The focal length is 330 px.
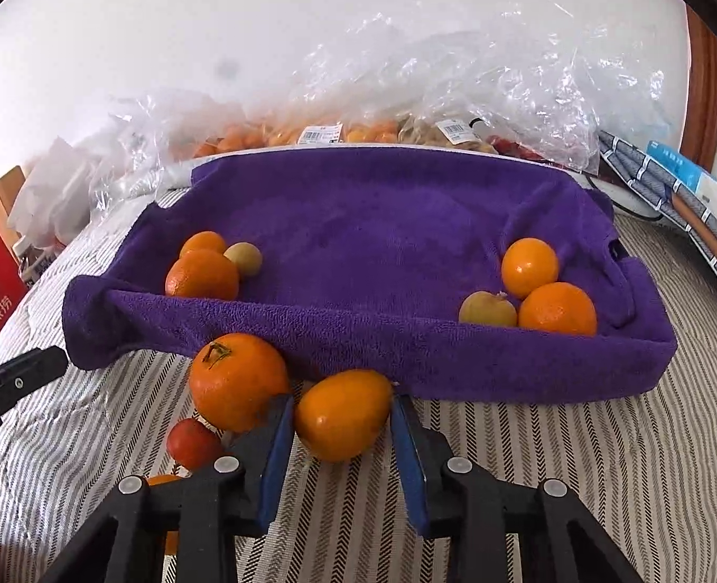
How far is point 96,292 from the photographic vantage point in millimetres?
143

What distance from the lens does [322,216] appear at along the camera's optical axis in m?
0.244

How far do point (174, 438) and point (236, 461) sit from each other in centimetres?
5.4

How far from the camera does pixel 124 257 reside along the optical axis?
0.575 feet

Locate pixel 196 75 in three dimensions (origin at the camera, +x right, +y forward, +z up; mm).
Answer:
(-240, 376, 341)

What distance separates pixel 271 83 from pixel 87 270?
1.100ft

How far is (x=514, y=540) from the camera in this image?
0.086m

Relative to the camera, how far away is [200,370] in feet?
0.373

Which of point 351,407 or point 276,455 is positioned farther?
point 351,407

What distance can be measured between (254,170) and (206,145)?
124 millimetres

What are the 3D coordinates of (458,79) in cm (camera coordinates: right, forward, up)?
(12.1, 31.8, 25.6)

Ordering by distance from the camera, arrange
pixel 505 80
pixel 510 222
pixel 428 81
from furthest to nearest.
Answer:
pixel 428 81
pixel 505 80
pixel 510 222

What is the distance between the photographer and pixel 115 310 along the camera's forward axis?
14.8 centimetres

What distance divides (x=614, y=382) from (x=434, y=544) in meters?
0.107

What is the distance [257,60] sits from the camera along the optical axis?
0.361 meters

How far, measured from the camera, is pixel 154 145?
279 mm

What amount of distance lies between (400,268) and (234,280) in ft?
0.315

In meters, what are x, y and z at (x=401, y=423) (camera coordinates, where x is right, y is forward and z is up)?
(0.014, 0.100, -0.043)

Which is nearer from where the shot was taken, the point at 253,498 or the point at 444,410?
the point at 253,498

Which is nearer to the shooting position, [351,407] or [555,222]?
[351,407]

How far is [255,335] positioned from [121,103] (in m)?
0.323

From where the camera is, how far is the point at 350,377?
0.115m

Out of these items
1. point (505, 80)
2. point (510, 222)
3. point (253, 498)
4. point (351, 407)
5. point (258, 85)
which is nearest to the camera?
point (253, 498)
